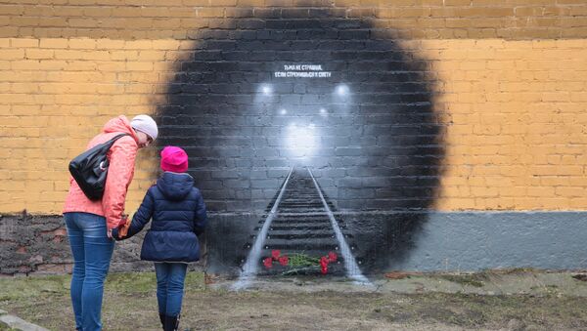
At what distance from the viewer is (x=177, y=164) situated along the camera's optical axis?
14.0 ft

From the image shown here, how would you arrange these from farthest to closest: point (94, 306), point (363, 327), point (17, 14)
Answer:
1. point (17, 14)
2. point (363, 327)
3. point (94, 306)

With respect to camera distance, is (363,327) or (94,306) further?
(363,327)

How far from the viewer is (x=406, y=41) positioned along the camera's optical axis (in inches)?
263

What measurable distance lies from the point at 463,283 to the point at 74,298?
3.84 m

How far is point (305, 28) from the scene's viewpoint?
22.0 feet

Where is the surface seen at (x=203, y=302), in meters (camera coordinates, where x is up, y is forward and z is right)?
(-1.25, 5.90, -0.83)

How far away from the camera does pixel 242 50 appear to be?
21.8 ft

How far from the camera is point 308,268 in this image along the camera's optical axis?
6668mm

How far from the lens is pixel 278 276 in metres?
6.66

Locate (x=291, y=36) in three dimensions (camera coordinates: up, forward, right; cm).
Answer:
(134, 669, -3)

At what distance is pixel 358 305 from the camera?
5824 millimetres

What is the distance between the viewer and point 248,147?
6.66m

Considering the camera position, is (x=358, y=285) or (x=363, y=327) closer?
(x=363, y=327)

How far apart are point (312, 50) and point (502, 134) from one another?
215 centimetres

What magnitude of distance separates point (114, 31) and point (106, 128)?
8.44ft

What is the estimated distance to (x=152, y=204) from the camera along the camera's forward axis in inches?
167

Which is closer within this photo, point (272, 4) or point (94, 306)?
point (94, 306)

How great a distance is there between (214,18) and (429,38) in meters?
2.23

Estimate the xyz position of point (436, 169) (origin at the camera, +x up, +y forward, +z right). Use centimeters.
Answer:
(-4, 668, 148)

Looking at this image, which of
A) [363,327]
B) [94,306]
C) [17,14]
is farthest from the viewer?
[17,14]

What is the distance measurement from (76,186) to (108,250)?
0.45 meters

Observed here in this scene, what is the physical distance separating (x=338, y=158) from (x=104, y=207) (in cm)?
316
